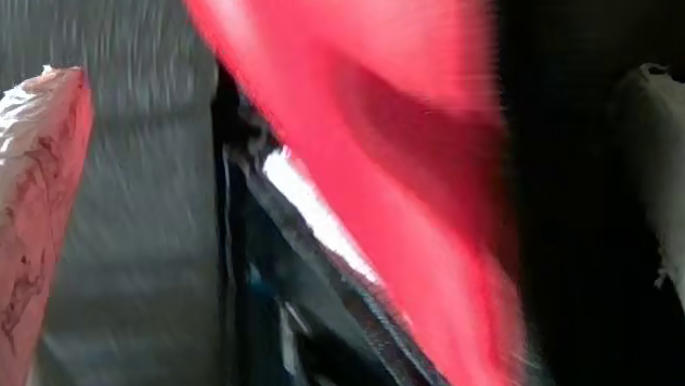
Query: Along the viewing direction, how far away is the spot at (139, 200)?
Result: 75.4 centimeters.
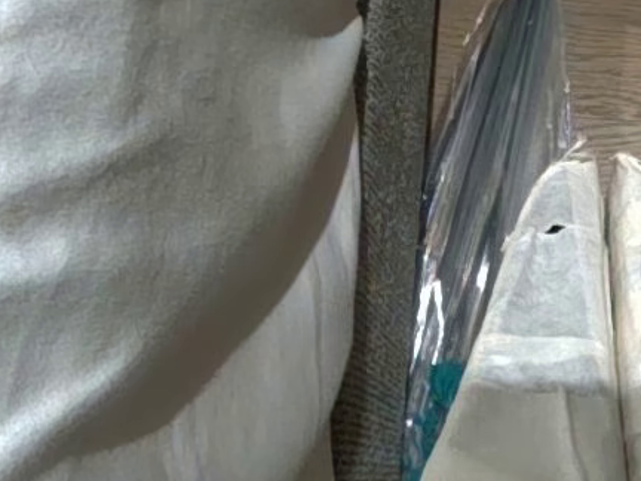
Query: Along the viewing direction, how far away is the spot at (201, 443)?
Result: 24.0 centimeters.
